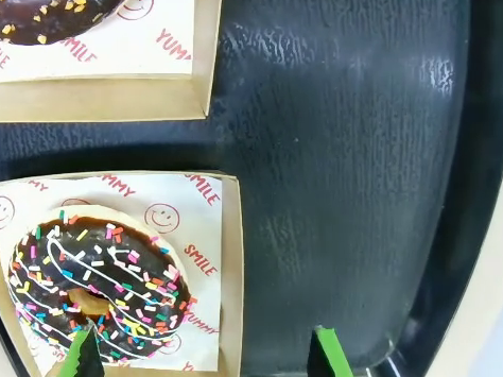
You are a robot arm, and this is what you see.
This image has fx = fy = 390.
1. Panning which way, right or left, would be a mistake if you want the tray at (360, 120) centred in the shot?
Left
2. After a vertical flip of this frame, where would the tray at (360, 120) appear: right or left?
Right
